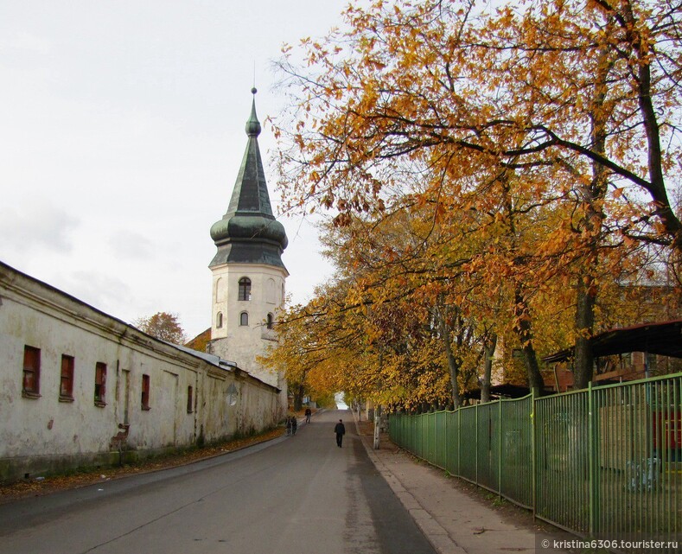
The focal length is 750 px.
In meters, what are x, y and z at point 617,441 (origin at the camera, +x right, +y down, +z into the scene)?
(2.66, 1.58, 7.24)

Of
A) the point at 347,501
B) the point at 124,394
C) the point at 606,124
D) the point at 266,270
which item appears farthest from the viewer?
the point at 266,270

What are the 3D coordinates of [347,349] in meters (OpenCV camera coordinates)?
(0.29, 3.06, 31.69)

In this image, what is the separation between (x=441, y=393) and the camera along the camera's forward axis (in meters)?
28.9

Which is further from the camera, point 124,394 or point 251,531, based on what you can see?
point 124,394

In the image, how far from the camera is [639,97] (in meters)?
9.37

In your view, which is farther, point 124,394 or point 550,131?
point 124,394

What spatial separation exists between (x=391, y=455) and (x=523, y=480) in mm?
20297

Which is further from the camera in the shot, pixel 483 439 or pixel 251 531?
pixel 483 439

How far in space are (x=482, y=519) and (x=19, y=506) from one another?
7.35 metres

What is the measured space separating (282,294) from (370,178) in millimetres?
63251

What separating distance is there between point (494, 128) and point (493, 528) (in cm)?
525

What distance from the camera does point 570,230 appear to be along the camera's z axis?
9.34m

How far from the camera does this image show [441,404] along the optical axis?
34.0m

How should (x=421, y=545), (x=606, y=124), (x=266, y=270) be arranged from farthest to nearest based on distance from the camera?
(x=266, y=270) → (x=606, y=124) → (x=421, y=545)

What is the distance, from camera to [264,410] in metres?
59.0

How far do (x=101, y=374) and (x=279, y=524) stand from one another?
45.6 feet

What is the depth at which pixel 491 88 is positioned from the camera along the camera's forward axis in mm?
10625

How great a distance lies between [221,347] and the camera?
228 ft

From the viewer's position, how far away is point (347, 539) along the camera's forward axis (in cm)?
908

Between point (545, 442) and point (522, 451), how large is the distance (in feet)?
3.96

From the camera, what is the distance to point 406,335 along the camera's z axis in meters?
29.0

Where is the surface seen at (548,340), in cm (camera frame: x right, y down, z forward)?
(554, 171, 2005)
